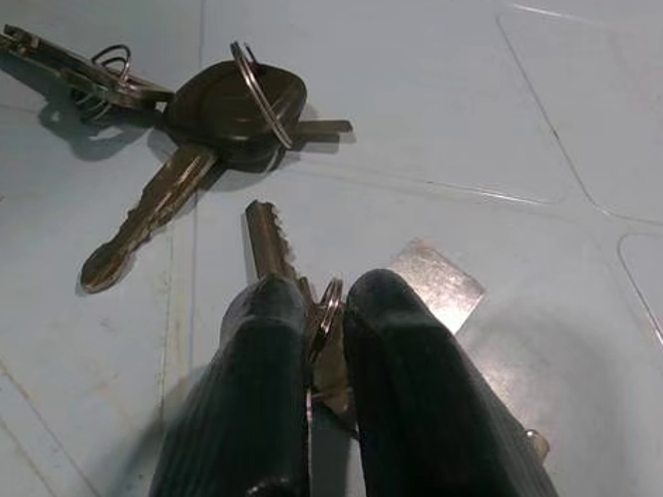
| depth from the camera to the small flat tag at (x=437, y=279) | 13.1 cm |
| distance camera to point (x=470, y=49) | 19.3 cm |
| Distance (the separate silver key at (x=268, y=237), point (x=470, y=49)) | 10.9 cm |
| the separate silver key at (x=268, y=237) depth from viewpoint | 12.7 cm |
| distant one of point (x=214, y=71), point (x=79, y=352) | point (x=214, y=71) |
